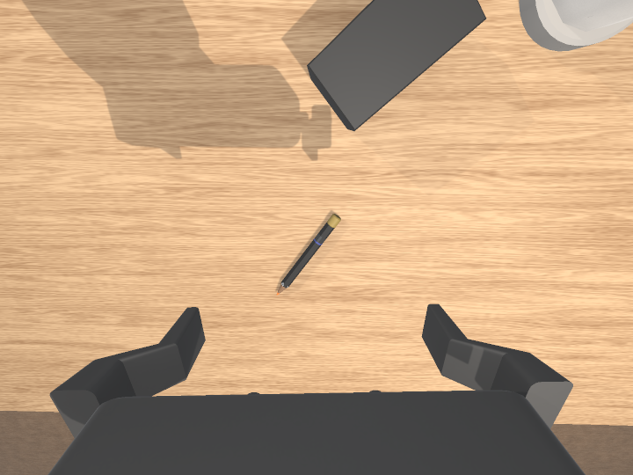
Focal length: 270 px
Is the point at (98,193) set back farther from the camera than the block at (388,52)?
Yes.
Judging from the image, how far is the point at (98,193) from the block at (388,52)?
0.295 m.
Give the depth of the pencil at (309,252) relative to the camera.
0.283 m.
If I drew a straight line from the point at (418,88) to the pencil at (309,252), how long would it be?
0.179 m.
How far back from the lens is the point at (256,154)?
0.255 m.
